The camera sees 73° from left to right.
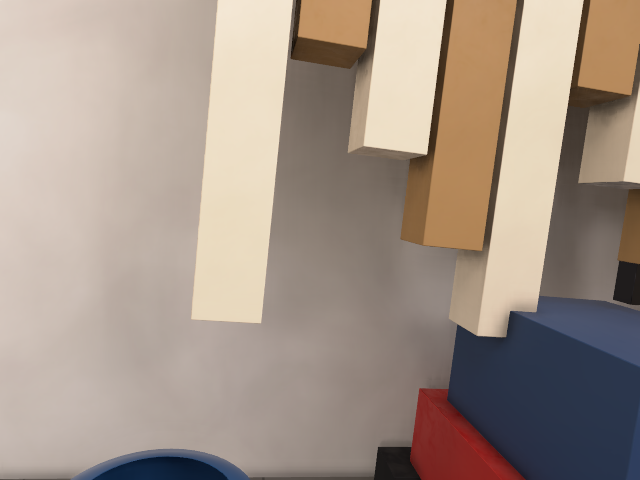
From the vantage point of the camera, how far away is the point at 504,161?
0.735m

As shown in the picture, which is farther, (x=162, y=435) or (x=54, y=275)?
(x=162, y=435)

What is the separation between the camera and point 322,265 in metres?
1.064

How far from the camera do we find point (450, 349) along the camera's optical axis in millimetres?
1146

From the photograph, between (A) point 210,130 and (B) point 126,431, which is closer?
(A) point 210,130

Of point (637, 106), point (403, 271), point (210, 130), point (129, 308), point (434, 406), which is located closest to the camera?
point (210, 130)

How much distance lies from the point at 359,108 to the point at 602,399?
0.556m

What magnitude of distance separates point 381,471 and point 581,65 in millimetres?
951

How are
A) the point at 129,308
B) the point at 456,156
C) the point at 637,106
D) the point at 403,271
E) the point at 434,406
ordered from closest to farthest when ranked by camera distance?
the point at 456,156 → the point at 637,106 → the point at 434,406 → the point at 129,308 → the point at 403,271

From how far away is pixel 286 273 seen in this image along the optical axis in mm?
1051

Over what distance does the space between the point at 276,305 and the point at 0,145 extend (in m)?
0.692

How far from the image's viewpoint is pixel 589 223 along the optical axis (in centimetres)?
117.9

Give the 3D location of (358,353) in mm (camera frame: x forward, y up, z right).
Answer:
(1103, -290, 98)

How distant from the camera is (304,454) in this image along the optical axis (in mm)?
1106

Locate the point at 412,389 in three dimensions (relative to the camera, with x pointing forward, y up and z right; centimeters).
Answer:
(113.9, -39.5, 24.4)

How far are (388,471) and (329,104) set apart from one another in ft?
2.838

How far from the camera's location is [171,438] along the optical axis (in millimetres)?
1044

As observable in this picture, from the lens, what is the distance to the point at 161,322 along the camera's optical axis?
3.322 ft

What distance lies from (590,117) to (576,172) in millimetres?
328

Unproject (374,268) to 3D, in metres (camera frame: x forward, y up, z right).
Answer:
(1.088, -0.072, 0.137)

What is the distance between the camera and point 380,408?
1.129 metres

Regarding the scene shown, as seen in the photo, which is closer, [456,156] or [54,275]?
[456,156]

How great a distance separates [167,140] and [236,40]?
1.327 feet
